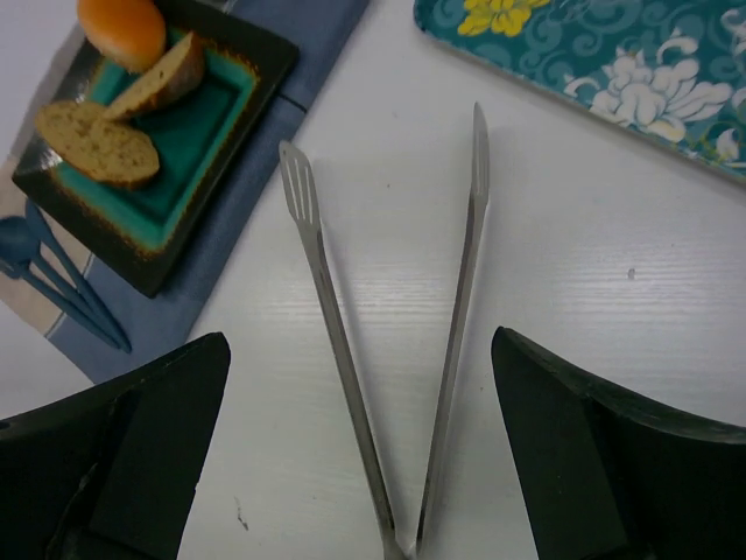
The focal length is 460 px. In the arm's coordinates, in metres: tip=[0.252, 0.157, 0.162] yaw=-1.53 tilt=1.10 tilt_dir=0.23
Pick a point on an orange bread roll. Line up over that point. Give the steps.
Orange bread roll: pixel (125, 29)
Where the gripper would land: (446, 357)
Gap right in the picture ≈ -0.212 m
Gap up in the picture ≈ 0.237 m
Picture right, in the arm's axes = (cos(yaw), sin(yaw)) = (cos(-1.53), sin(-1.53)) = (0.041, -0.999)
Picture up, in the arm's axes = (-sin(yaw), cos(yaw)) = (0.999, 0.041)
Move = gap right · picture right + gap up · picture up = -0.212 · (0.041, -0.999) + 0.237 · (0.999, 0.041) = (0.228, 0.222) m
Goal = tip + move = (0.252, 0.157) + (0.228, 0.222) = (0.480, 0.379) m
Length of the move = √(0.228² + 0.222²) = 0.318 m
Lined up before the move (within 0.02 m)? 0.318 ≥ 0.02, so no
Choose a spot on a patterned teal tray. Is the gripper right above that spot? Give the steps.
Patterned teal tray: pixel (656, 67)
Where the gripper would land: (446, 357)
Gap right in the picture ≈ 0.128 m
Gap up in the picture ≈ 0.157 m
Picture right, in the arm's axes = (cos(yaw), sin(yaw)) = (cos(-1.53), sin(-1.53)) = (0.041, -0.999)
Picture up, in the arm's axes = (-sin(yaw), cos(yaw)) = (0.999, 0.041)
Move = gap right · picture right + gap up · picture up = 0.128 · (0.041, -0.999) + 0.157 · (0.999, 0.041) = (0.162, -0.121) m
Goal = tip + move = (0.252, 0.157) + (0.162, -0.121) = (0.414, 0.036) m
Length of the move = √(0.162² + (-0.121)²) = 0.202 m
Lined up (within 0.02 m)? 0.202 ≥ 0.02, so no
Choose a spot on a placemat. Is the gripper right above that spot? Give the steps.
Placemat: pixel (156, 323)
Where the gripper would land: (446, 357)
Gap right in the picture ≈ -0.215 m
Gap up in the picture ≈ 0.029 m
Picture right, in the arm's axes = (cos(yaw), sin(yaw)) = (cos(-1.53), sin(-1.53)) = (0.041, -0.999)
Picture up, in the arm's axes = (-sin(yaw), cos(yaw)) = (0.999, 0.041)
Move = gap right · picture right + gap up · picture up = -0.215 · (0.041, -0.999) + 0.029 · (0.999, 0.041) = (0.020, 0.216) m
Goal = tip + move = (0.252, 0.157) + (0.020, 0.216) = (0.272, 0.373) m
Length of the move = √(0.020² + 0.216²) = 0.217 m
Lined up (within 0.02 m)? 0.217 ≥ 0.02, so no
